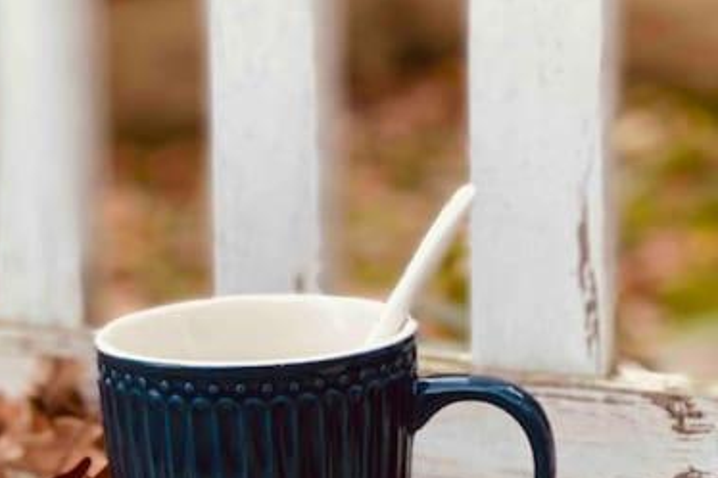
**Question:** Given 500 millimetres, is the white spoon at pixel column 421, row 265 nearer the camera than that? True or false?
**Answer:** false

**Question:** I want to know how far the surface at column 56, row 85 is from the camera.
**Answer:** 93.9 centimetres

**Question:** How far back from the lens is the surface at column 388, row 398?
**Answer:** 66.9 centimetres

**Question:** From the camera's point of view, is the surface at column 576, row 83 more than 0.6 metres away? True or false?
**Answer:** true

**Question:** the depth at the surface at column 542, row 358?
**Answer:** 83.7 centimetres

